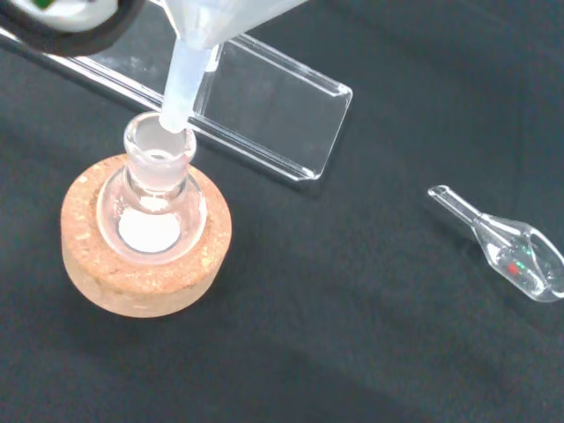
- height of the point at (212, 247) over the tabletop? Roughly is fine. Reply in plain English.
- Measured up from the tabletop, the point at (212, 247) is at 3 cm.
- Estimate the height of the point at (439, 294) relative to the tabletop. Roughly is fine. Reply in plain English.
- Relative to the tabletop, the height of the point at (439, 294) is 0 cm.
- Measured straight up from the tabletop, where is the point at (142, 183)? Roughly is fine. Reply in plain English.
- The point at (142, 183) is 6 cm above the tabletop.
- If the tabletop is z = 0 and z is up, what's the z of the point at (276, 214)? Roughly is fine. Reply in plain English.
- Relative to the tabletop, the height of the point at (276, 214) is 0 cm.
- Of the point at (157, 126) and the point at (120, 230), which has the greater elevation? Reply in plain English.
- The one that's higher is the point at (157, 126).
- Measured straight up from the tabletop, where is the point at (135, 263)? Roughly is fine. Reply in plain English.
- Measured up from the tabletop, the point at (135, 263) is at 3 cm.
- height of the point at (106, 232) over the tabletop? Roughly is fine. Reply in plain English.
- Measured up from the tabletop, the point at (106, 232) is at 3 cm.
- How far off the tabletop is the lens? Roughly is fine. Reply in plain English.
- The lens's height over the tabletop is 25 cm.
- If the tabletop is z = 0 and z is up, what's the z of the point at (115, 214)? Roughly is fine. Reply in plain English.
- The point at (115, 214) is 3 cm above the tabletop.
